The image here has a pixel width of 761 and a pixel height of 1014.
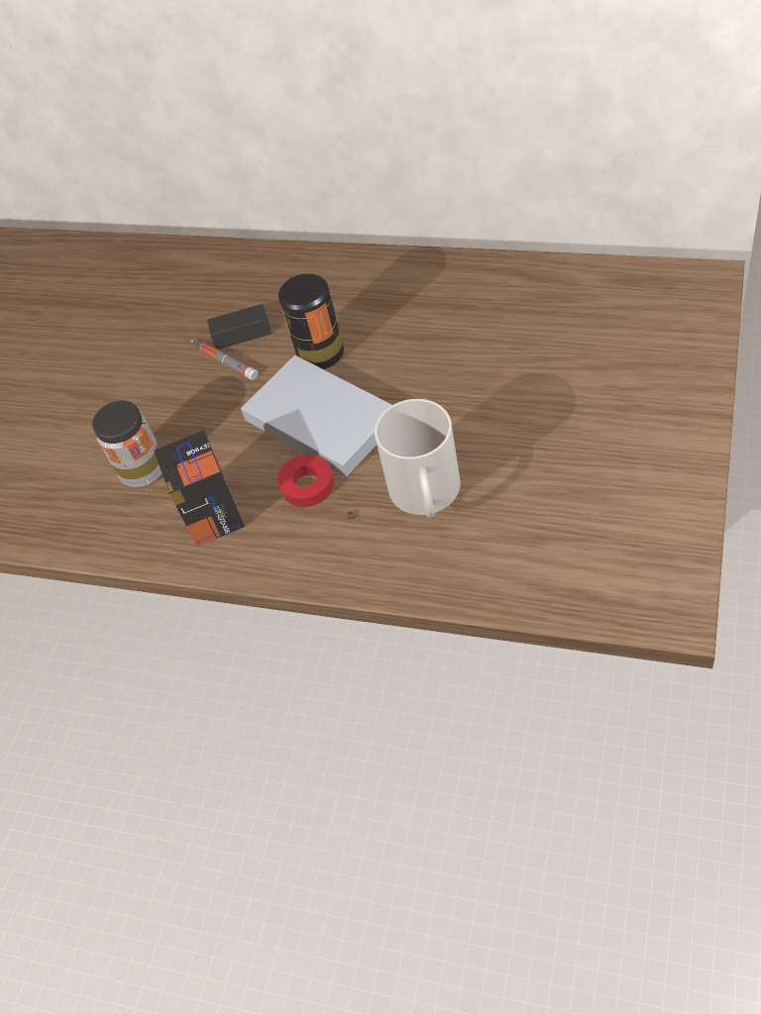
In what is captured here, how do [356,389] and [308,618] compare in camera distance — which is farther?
[308,618]

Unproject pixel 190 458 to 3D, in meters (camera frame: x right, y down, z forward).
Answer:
(-0.223, -0.056, 1.307)

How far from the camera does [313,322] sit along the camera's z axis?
4.723ft

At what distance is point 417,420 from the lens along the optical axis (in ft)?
4.399

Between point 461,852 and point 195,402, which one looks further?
point 461,852

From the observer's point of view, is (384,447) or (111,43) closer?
(384,447)

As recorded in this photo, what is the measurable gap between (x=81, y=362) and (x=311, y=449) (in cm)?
41.1

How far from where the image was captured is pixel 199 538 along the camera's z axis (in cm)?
136.3

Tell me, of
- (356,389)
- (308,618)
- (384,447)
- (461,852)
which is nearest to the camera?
(384,447)

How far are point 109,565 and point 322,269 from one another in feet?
1.810

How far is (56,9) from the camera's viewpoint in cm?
151.5

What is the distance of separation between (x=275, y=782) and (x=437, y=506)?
2.985 ft

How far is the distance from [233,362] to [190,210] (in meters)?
0.376

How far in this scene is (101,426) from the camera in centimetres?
137.1

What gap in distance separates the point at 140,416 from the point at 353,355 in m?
0.312

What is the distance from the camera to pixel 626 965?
1.780m

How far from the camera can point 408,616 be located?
127.4cm

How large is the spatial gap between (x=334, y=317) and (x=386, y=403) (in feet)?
0.465

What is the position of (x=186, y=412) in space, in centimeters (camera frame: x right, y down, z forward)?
(-26.2, -12.8, 150.8)

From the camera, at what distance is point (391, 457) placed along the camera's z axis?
1273mm

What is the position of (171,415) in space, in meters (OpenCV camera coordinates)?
(-0.282, -0.124, 1.509)

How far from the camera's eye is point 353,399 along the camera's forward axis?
144.2cm

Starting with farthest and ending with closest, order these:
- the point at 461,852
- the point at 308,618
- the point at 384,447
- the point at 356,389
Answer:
the point at 308,618, the point at 461,852, the point at 356,389, the point at 384,447
